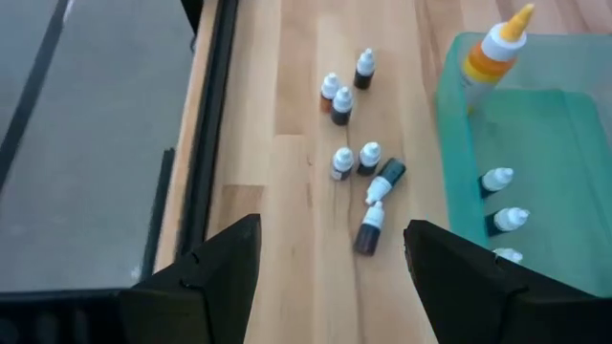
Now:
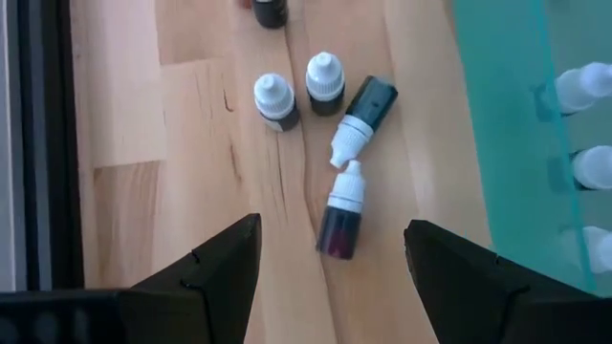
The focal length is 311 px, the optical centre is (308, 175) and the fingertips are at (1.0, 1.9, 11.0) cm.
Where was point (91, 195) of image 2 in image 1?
[219, 200]
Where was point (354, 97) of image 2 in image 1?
[382, 167]
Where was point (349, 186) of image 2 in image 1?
[375, 214]
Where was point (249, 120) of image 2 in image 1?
[320, 172]
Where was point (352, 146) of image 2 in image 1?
[379, 193]
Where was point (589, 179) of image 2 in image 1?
[502, 226]
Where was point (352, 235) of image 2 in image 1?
[374, 241]
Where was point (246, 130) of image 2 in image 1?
[318, 176]
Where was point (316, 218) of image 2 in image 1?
[353, 231]
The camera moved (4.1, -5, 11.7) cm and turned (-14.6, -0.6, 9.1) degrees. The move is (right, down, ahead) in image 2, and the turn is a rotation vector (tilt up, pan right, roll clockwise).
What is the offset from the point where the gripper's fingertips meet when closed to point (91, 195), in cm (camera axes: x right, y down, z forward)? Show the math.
Same point in image 1: (219, 200)
Lens distortion: small
Corrected for the turn = (219, 200) rotated by (14.6, 0.6, -9.1) degrees = (221, 134)
Parallax in x = 221 - 91 = 130 px
Pixels from centre = 221 - 308 = -87 px
Depth = (focal length * move right - pixels from centre * move ahead) / parallax = (311 * 4.1 - (-87) * 11.7) / 130 = (1275.1 - (-1017.9)) / 130 = 2293 / 130 = 17.6 cm
Right of the camera: about -12.4 cm
Down from the camera: about 1.2 cm
From the fingertips = (right, down, depth) - fingertips = (-12.4, 1.2, 17.6) - (1.0, 1.9, 11.0) = (-13.4, -0.7, 6.6) cm
Between the fingers? no
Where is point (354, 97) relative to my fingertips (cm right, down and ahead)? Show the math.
Same point in image 1: (382, 167)
Lens distortion: small, but the point shifts too little to triangulate reliably
Estimated depth: about 15.5 cm
Right of the camera = (x - centre x) * depth / focal length = (354 - 308) * 15.5 / 311 = 2.3 cm
Down from the camera = (y - centre y) * depth / focal length = (97 - 175) * 15.5 / 311 = -3.9 cm
From the fingertips = (right, down, depth) - fingertips = (2.3, -3.9, 15.5) - (1.0, 1.9, 11.0) = (1.3, -5.8, 4.5) cm
Between the fingers? no
